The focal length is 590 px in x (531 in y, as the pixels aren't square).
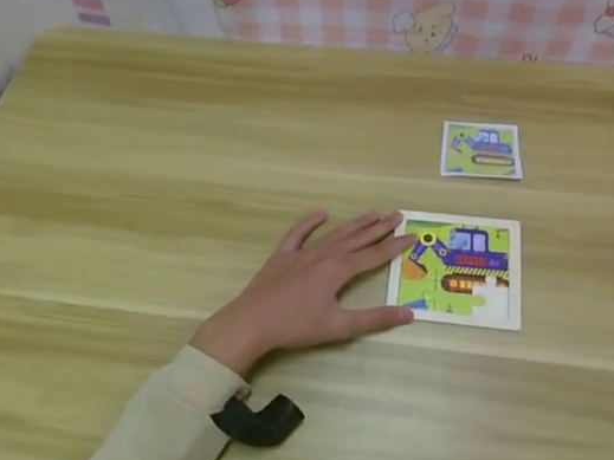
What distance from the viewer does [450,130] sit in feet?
1.88

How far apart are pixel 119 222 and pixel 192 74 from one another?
7.90 inches

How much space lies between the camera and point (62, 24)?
671 millimetres

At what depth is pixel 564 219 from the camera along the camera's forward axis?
0.51m

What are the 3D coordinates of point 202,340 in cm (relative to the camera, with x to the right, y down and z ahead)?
(-7.5, 8.8, 43.8)

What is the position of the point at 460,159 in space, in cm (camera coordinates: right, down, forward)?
(14.8, -7.5, 55.5)

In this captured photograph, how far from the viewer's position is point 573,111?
1.872 feet

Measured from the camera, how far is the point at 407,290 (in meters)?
0.50

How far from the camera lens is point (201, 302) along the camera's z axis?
0.51 m

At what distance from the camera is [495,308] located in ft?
1.57

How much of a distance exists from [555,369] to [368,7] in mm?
417

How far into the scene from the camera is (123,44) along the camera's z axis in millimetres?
658

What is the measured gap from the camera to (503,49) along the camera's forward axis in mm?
601

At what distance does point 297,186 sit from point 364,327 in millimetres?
171

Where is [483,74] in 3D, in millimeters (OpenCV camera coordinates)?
(188, -183, 608)
